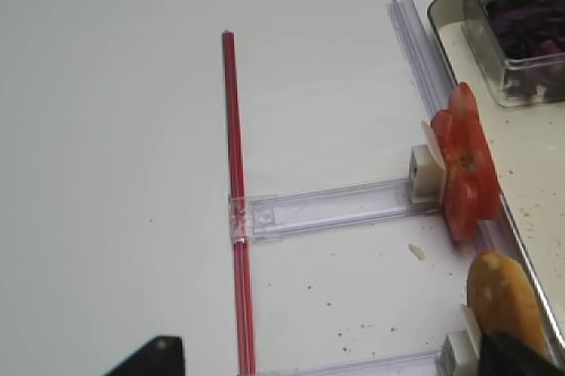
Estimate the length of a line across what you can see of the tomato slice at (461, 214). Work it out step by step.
Real span: about 4.2 cm
Opposite edges: (461, 174), (461, 241)
Span in the image = 241 - 174 = 67 px
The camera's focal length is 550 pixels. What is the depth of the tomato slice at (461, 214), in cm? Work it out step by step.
Distance = focal length * real span / span in the image = 550 * 4.2 / 67 = 34.5 cm
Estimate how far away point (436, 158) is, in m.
0.36
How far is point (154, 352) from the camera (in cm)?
10.6
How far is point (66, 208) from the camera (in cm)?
42.6
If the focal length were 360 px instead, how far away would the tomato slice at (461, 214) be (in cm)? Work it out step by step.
Distance = focal length * real span / span in the image = 360 * 4.2 / 67 = 22.6 cm
